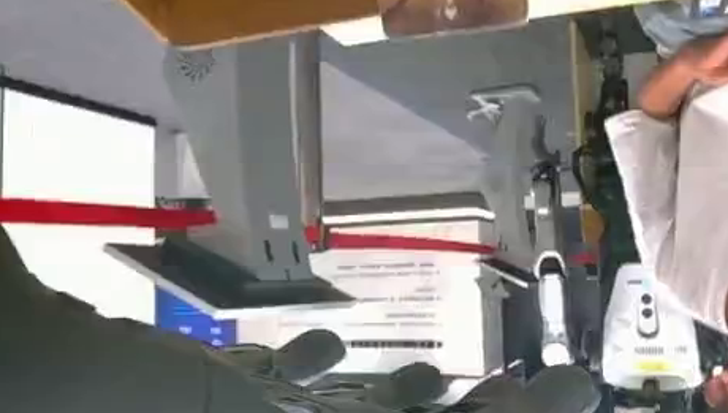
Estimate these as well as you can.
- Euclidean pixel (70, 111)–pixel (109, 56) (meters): 0.59
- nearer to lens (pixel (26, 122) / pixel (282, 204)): pixel (282, 204)
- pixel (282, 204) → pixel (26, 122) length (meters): 2.01
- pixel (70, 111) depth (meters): 3.28
